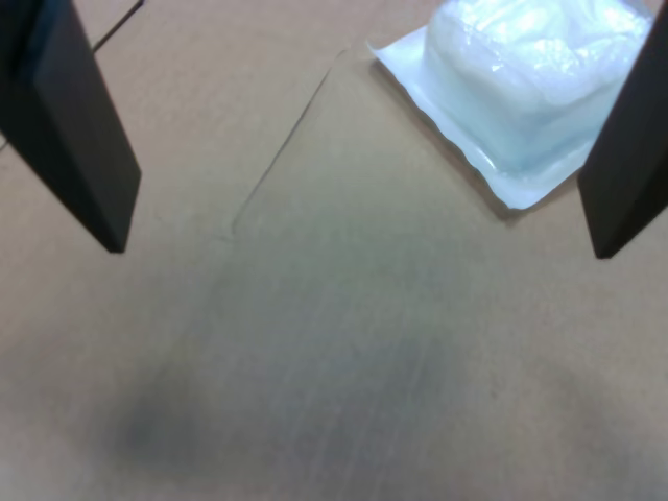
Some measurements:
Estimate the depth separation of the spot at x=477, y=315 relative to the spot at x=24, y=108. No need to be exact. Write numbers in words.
seven centimetres
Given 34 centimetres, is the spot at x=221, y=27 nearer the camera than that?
yes
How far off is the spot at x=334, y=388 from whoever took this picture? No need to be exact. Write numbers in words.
fourteen centimetres
